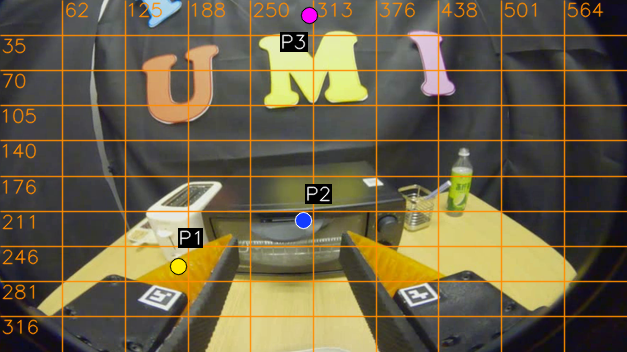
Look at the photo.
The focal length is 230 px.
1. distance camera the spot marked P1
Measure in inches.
The camera is 3.8 inches from the spot marked P1.
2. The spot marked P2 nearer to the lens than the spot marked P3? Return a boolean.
true
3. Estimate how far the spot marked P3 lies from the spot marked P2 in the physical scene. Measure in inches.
31.7 inches or so.
